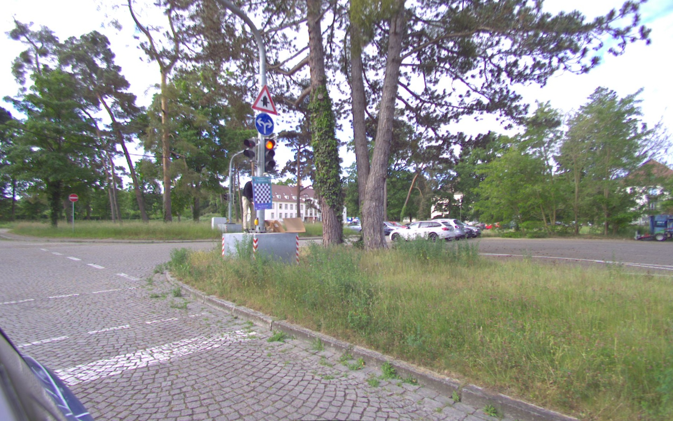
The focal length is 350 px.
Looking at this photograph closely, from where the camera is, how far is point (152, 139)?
1069 inches

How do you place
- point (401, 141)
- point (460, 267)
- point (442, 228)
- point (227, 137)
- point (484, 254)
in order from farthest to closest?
point (227, 137)
point (442, 228)
point (401, 141)
point (484, 254)
point (460, 267)

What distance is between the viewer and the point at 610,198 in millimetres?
24300

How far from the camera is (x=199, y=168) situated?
132 ft

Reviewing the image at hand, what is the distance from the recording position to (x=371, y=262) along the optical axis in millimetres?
8827

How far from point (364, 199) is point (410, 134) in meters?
6.81

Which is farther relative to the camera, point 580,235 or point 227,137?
point 227,137

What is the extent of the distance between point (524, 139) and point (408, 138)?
1910 cm

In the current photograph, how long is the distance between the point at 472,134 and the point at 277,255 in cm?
1139

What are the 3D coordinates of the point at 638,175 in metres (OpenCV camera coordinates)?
(19.07, -2.05, 21.67)

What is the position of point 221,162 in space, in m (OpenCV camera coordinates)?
(-12.36, -5.05, 39.29)

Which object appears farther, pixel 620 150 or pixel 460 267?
pixel 620 150

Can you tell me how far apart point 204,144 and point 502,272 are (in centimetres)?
3391

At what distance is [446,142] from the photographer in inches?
614

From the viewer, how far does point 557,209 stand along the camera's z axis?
2543cm

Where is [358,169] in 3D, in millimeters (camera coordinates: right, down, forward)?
(946, -1353, 12141)

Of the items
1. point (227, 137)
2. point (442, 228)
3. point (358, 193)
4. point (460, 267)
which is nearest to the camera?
point (460, 267)

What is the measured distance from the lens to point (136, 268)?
10750mm

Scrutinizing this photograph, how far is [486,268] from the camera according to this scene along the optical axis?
8.09 metres

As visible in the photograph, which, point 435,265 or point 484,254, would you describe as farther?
point 484,254

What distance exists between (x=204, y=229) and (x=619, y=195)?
28.4 meters

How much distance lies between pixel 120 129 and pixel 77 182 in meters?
5.94

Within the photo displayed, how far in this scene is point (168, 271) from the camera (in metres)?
9.46
